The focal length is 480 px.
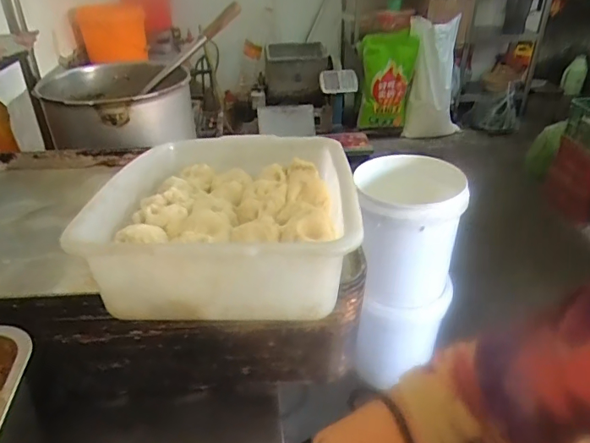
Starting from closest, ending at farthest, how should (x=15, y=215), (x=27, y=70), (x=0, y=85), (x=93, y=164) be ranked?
(x=15, y=215) < (x=93, y=164) < (x=27, y=70) < (x=0, y=85)

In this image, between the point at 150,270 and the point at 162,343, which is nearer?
the point at 150,270

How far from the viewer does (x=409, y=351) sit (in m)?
1.581

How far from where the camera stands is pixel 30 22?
1.879 meters

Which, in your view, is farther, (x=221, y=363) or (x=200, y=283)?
(x=221, y=363)

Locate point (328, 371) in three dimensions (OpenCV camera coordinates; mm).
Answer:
(43, 191, 607)

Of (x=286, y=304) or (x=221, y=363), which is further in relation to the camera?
(x=221, y=363)

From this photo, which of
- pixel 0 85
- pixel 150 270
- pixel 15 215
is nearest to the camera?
pixel 150 270

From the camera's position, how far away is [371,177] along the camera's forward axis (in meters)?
1.470

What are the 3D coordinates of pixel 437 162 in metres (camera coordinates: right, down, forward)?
(0.437, -0.180, 1.457)

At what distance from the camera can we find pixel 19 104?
1537mm

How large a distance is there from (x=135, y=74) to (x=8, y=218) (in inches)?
23.20

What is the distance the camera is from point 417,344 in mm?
1573

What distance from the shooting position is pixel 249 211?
0.590 m

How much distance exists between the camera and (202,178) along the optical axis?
0.665m

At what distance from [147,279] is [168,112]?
691mm

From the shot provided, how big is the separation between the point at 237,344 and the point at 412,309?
3.335 ft

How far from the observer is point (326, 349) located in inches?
22.92

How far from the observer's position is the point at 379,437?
327mm

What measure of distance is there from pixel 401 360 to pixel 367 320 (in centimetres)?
22.9

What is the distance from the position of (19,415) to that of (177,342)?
0.170m

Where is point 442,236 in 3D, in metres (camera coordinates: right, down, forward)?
(0.398, 0.040, 1.283)

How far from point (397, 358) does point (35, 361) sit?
1.263m
